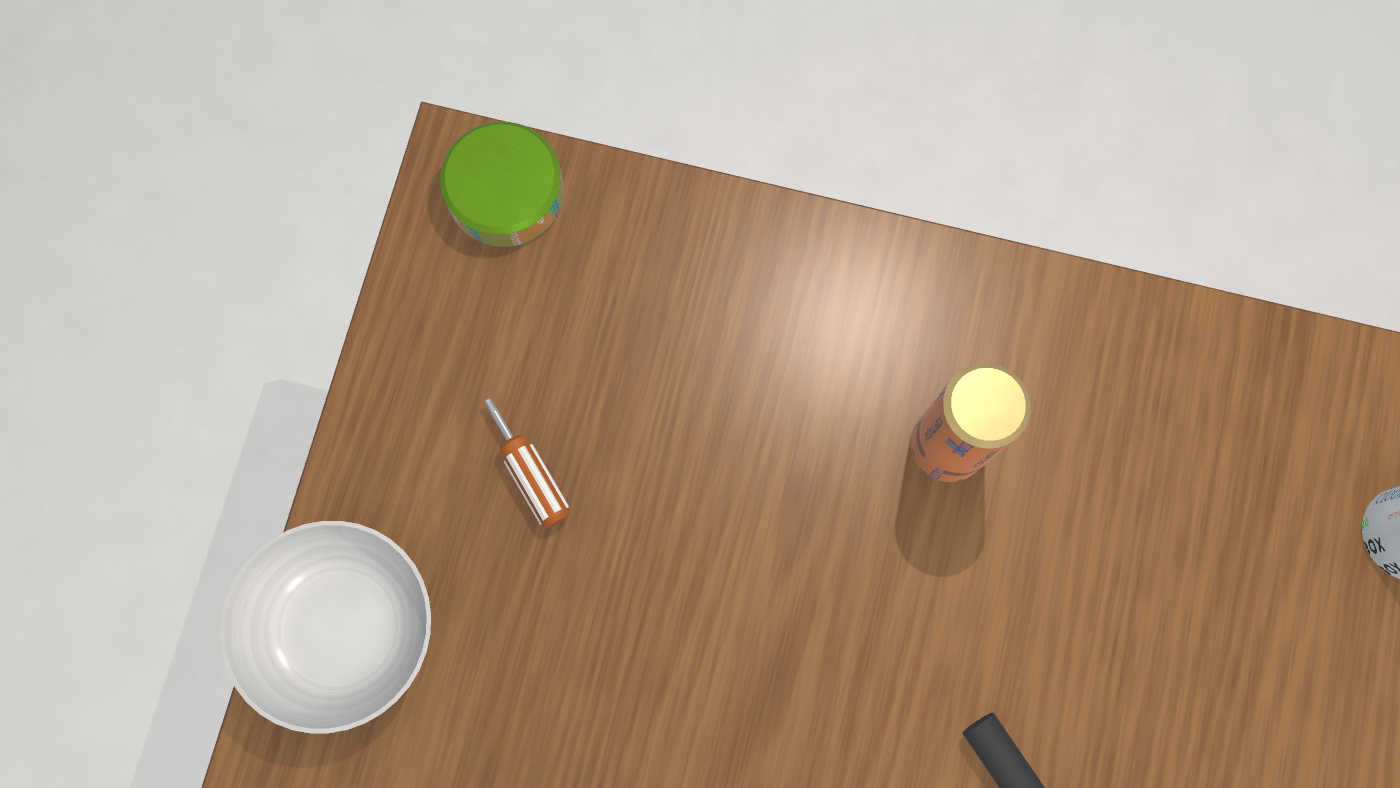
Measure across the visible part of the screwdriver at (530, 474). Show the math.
Actual size ≈ 10.1 cm
Edges: (487, 400), (559, 523)
Apparent size = √((559 - 487)² + (523 - 400)²) = 143 px
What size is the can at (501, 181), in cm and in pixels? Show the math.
Actual size ≈ 8.9 cm
Edges: (487, 124), (517, 244)
Apparent size = √((517 - 487)² + (244 - 124)²) = 124 px
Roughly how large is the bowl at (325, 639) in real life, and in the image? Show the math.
Actual size ≈ 13.7 cm
Edges: (325, 521), (325, 732)
Apparent size = 732 - 521 = 211 px
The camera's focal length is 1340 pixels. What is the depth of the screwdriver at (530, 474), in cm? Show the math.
Distance = focal length × actual size / apparent size = 1340 × 10.1 / 143 = 94.6 cm
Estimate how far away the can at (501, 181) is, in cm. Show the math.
Distance = focal length × actual size / apparent size = 1340 × 8.9 / 124 = 96.2 cm
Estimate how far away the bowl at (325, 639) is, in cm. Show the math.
Distance = focal length × actual size / apparent size = 1340 × 13.7 / 211 = 87.0 cm
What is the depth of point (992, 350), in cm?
95.6
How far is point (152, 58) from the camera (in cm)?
170.3
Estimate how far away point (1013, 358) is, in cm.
95.5
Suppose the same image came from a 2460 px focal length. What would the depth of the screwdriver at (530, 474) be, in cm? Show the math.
Distance = focal length × actual size / apparent size = 2460 × 10.1 / 143 = 173.7 cm
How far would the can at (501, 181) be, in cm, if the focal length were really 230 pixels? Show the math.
Distance = focal length × actual size / apparent size = 230 × 8.9 / 124 = 16.5 cm
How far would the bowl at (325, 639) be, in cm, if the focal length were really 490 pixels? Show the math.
Distance = focal length × actual size / apparent size = 490 × 13.7 / 211 = 31.8 cm
